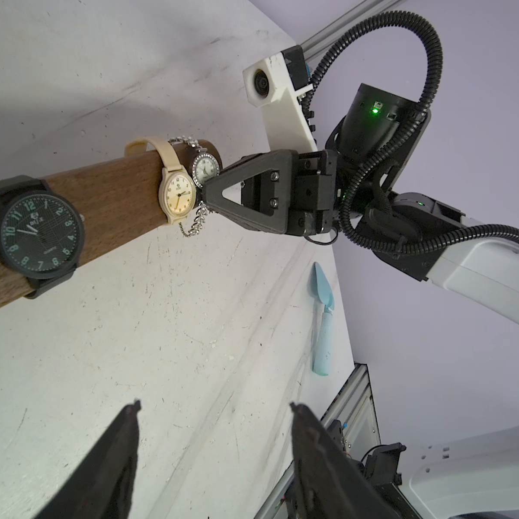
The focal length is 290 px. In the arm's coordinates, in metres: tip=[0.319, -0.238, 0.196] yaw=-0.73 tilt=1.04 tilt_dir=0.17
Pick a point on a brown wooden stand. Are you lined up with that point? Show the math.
Brown wooden stand: at (109, 190)
Going straight down, the gripper lands at: (40, 378)
Offset right in the picture ≈ -0.005 m, after correcting for the viewing angle (in raw pixels, the point is right of the landing spot)
Offset up in the picture ≈ 0.107 m
Picture right, in the arm's axes = (cos(yaw), sin(yaw)) = (cos(-0.73), sin(-0.73)) = (0.745, -0.667)
Picture up, in the arm's axes = (-sin(yaw), cos(yaw)) = (0.667, 0.745)
Move = offset right · picture right + offset up · picture up = -0.005 · (0.745, -0.667) + 0.107 · (0.667, 0.745) = (0.068, 0.083) m
New position = tip + move = (0.319, -0.238) + (0.068, 0.083) = (0.387, -0.155) m
Distance to move = √(0.068² + 0.083²) = 0.107 m
Lined up (within 0.02 m)? 0.107 ≥ 0.02, so no
